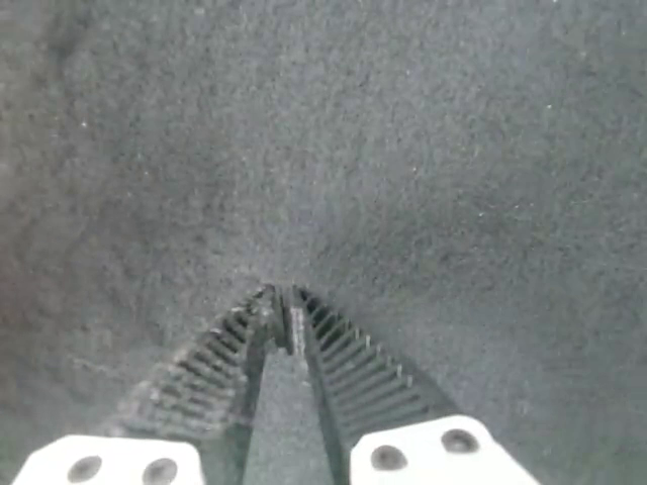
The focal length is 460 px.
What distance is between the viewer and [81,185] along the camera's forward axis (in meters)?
0.131

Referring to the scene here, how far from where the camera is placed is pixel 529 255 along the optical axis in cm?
13.7

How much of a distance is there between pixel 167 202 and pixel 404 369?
8.1cm

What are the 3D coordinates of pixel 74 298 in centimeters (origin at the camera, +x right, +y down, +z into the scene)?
(-7.3, 1.9, 13.8)

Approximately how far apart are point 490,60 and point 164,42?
8.9 cm

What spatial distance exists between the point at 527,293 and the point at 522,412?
0.131ft

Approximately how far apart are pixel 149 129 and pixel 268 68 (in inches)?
1.47

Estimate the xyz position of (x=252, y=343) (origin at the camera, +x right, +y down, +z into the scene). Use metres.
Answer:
(-0.015, 0.024, 0.102)

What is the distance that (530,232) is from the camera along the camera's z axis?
13.6cm

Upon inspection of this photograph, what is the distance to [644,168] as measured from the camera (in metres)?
0.133

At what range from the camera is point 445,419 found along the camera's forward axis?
0.258 ft

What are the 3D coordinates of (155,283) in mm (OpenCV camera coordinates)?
(-49, 15, 137)

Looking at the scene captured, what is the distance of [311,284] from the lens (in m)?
0.138

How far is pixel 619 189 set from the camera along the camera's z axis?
134mm

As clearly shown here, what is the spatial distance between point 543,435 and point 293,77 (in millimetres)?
137

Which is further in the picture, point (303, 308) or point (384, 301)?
point (384, 301)

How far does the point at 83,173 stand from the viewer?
131 millimetres

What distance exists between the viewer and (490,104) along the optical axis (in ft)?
0.422

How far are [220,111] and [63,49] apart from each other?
0.045m

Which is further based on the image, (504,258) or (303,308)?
(504,258)
